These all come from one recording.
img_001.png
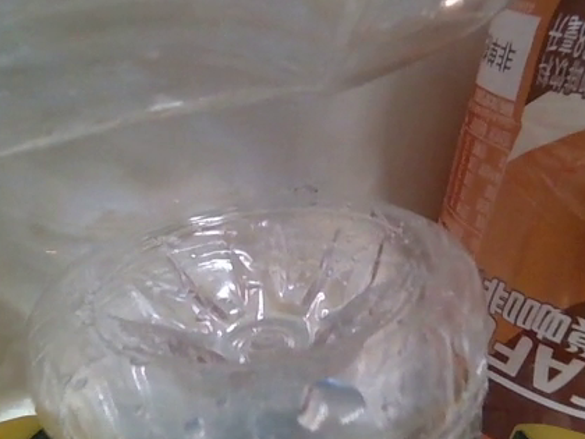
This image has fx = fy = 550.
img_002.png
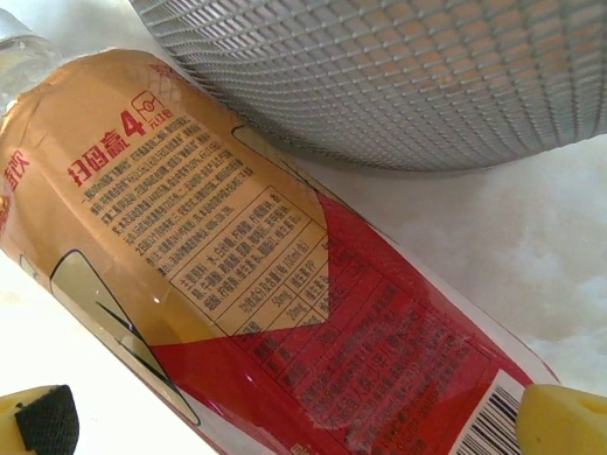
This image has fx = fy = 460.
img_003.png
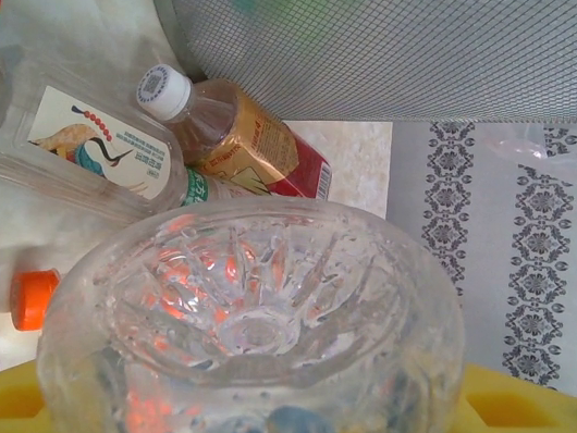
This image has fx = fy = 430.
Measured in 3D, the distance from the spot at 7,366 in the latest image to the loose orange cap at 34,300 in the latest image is 5 cm.
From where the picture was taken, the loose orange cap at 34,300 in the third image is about 20 cm away.
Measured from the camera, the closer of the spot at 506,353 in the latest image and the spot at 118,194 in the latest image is the spot at 118,194 in the latest image.
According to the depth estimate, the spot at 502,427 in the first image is 11 cm from the camera.
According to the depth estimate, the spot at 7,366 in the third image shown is 22 cm from the camera.
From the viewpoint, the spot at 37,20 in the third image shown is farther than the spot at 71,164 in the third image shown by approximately 3 cm.
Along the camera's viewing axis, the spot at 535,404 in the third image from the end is 10 cm out.
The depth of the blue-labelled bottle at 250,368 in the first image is 9 cm.
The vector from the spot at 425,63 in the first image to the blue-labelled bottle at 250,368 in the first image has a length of 8 cm.
